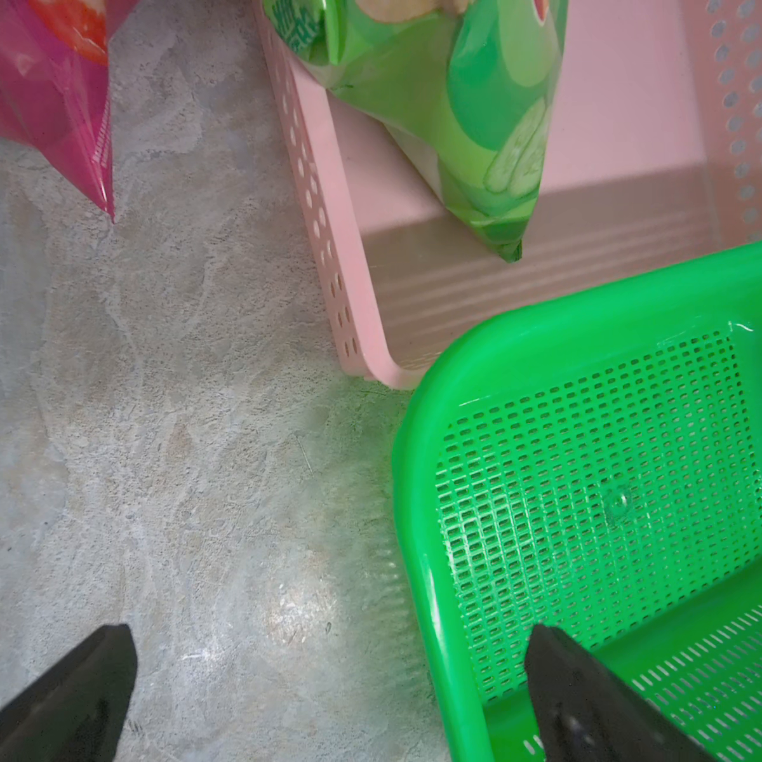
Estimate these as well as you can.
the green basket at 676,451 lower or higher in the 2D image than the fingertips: Higher
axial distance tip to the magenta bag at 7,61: 0.10 meters
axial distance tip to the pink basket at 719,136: 0.29 meters
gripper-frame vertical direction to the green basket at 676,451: Down
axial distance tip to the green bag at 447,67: 0.09 meters
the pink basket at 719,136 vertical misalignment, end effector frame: Up 0.10 meters
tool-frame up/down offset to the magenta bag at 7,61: Up 0.11 meters
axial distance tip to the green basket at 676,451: 0.19 meters
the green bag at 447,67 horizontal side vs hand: Right
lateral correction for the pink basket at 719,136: Right
